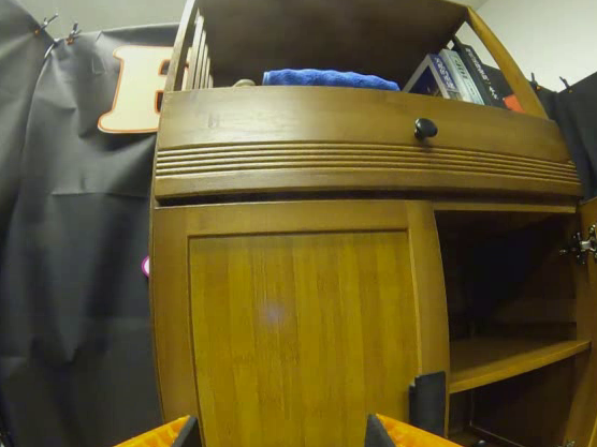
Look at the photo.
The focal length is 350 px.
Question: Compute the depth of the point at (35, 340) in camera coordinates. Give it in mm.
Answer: 427 millimeters

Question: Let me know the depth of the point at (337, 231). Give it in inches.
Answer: 11.5 inches

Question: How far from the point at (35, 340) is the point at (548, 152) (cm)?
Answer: 84.9 centimeters

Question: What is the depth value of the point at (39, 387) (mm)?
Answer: 398 millimeters

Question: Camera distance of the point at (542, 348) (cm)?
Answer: 33.0 centimeters

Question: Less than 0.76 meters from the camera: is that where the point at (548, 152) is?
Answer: yes

